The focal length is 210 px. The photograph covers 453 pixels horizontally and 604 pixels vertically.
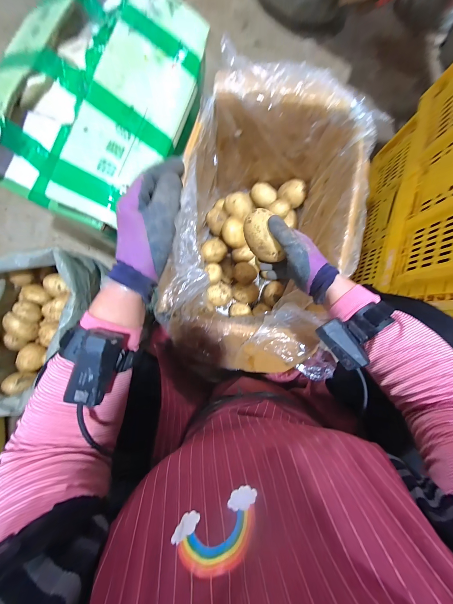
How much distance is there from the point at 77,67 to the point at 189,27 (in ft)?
0.730

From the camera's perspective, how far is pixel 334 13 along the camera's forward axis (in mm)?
796

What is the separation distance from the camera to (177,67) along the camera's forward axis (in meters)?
0.395

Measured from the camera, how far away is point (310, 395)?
370mm

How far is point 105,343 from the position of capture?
18.9 centimetres

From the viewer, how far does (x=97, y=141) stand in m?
0.358

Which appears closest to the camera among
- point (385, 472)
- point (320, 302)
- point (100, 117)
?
point (385, 472)

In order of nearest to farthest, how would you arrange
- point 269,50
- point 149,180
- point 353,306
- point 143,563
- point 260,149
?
1. point 143,563
2. point 149,180
3. point 353,306
4. point 260,149
5. point 269,50

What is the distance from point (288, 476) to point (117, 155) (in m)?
0.511

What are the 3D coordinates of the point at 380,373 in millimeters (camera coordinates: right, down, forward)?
(203, 95, 280)

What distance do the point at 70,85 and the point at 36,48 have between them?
4.03 inches

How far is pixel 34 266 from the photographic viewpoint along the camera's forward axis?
1.463 feet

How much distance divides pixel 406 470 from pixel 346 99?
610 mm

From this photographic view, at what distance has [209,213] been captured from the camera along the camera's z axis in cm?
63.7

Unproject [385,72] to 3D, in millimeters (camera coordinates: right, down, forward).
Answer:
(648, -936, 864)

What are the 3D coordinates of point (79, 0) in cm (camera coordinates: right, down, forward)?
(-26.7, -54.8, 38.5)

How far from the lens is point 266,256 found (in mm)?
372

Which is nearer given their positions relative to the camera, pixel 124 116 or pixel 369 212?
pixel 124 116

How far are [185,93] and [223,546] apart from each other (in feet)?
2.066

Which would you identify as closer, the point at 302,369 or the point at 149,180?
the point at 149,180

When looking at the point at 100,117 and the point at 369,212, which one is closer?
the point at 100,117

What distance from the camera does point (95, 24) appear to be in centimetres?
40.1

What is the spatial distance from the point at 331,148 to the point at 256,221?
318 millimetres
